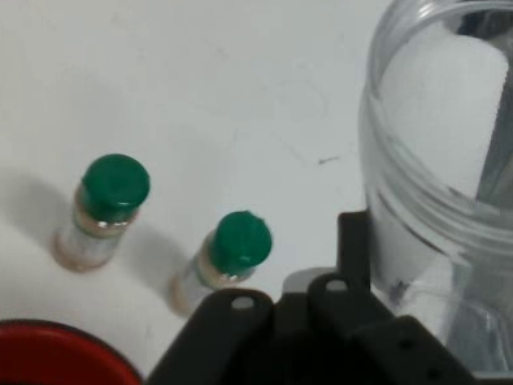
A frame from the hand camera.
How wide is the green cap at [240, 246], for grasping purposes? A rough figure will do.
4 cm
What is the distance between the green cap at [240, 246] and the red bowl at [44, 354], measured point to point? A rough figure will do.
12 cm
